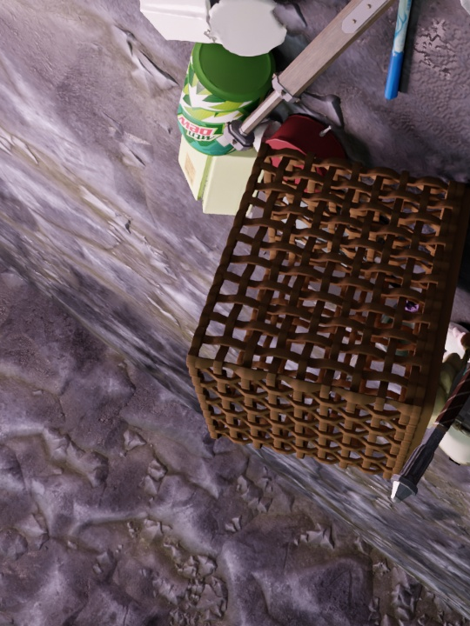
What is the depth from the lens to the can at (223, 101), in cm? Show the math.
Edge pixels: (235, 54), (209, 155)
Actual size across the view: about 10.9 cm
Apparent size = sqrt((235 - 209)^2 + (155 - 54)^2) = 104 px
Focal length: about 800 px
Depth = focal length * actual size / apparent size = 800 * 10.9 / 104 = 83.8 cm
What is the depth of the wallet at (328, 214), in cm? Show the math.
Edge pixels: (289, 243), (385, 216)
Actual size across the view: about 12.2 cm
Apparent size = sqrt((385 - 289)^2 + (243 - 216)^2) = 100 px
Depth = focal length * actual size / apparent size = 800 * 12.2 / 100 = 97.6 cm
